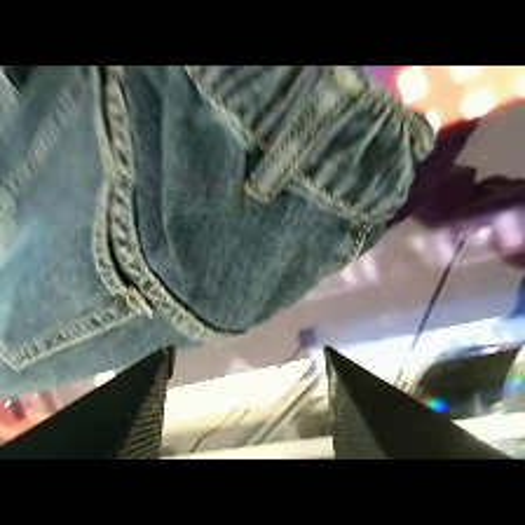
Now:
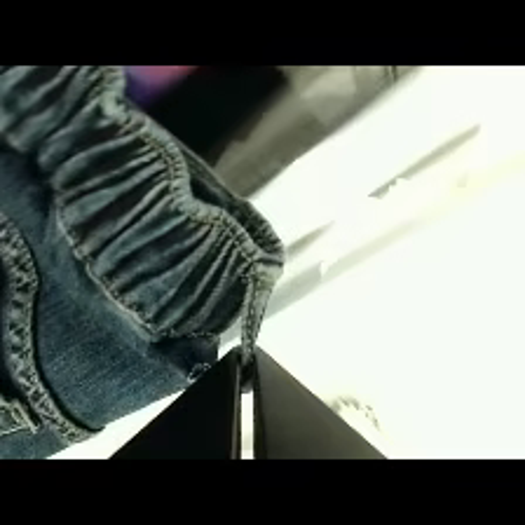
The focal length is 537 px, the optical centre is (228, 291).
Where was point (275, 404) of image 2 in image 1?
on the gripper
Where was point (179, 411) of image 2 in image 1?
on the gripper
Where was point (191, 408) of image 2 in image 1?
on the gripper
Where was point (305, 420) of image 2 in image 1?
on the gripper
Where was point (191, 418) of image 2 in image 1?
on the gripper
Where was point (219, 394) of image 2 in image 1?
on the gripper
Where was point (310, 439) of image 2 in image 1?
on the gripper
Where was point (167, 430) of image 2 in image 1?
on the gripper
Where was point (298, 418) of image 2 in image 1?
on the gripper
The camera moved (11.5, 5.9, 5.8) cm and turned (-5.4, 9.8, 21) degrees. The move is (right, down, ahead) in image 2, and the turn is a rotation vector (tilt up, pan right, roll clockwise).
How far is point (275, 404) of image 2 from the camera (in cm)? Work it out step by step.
Match in image 1: it moves with the camera, so can't triangulate
Depth ≈ 12.3 cm
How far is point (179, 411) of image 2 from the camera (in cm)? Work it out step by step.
Match in image 1: it moves with the camera, so can't triangulate
Depth ≈ 11.9 cm
